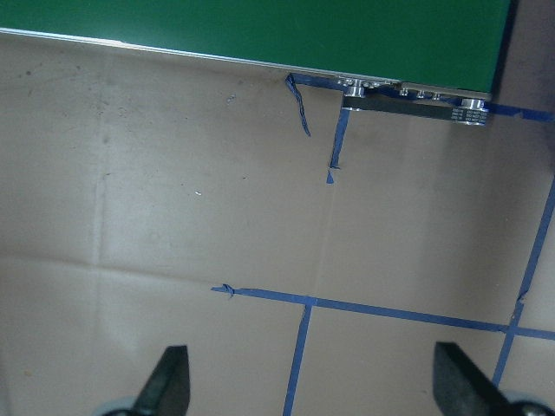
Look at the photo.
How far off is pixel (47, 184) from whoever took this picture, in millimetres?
about 437 millimetres

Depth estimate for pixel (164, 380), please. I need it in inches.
about 4.7 inches

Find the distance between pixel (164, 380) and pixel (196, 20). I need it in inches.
about 11.8 inches

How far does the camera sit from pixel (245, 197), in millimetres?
about 437 millimetres

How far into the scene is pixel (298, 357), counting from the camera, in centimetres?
about 47.5 centimetres

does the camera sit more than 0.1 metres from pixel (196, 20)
yes

